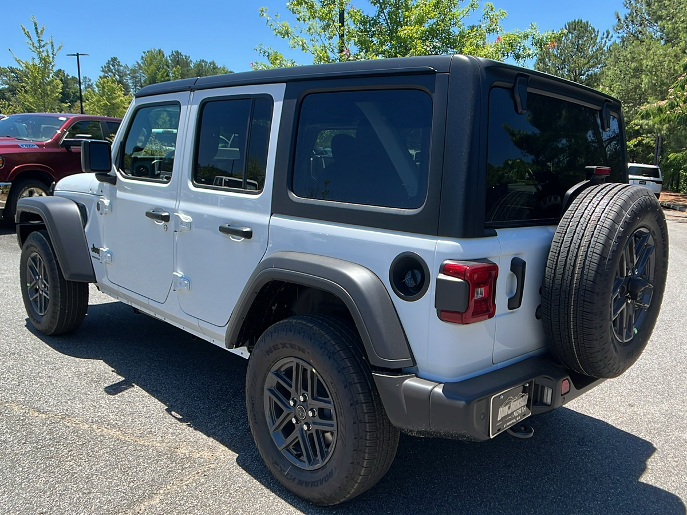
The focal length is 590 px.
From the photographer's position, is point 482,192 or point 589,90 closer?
point 482,192

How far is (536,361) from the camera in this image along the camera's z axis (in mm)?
2687

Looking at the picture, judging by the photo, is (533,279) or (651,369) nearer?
(533,279)

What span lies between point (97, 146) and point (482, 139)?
113 inches

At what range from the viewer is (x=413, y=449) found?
131 inches

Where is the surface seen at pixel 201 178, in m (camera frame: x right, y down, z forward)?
(-0.82, -0.46, 3.48)

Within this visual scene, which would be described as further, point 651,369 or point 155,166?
point 651,369

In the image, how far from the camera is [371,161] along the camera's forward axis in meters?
2.63

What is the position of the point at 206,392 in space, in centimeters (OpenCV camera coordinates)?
(-92, 91, 404)

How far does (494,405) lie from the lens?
2.35m

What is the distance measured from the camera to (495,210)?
8.07ft

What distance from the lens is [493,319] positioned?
2.47 meters

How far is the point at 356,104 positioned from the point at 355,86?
81 mm

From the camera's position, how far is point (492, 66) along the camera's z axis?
2.40 meters

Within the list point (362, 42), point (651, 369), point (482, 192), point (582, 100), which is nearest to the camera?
point (482, 192)

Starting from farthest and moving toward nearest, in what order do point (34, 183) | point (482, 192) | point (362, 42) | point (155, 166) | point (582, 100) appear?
1. point (362, 42)
2. point (34, 183)
3. point (155, 166)
4. point (582, 100)
5. point (482, 192)

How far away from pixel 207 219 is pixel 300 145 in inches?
30.3

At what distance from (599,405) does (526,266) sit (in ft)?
6.39

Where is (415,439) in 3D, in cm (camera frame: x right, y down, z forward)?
(42, 107, 345)

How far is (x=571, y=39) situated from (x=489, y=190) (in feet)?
149

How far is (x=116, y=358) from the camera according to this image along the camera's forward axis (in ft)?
15.2

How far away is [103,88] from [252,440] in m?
50.3

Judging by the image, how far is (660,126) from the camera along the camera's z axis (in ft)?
61.6
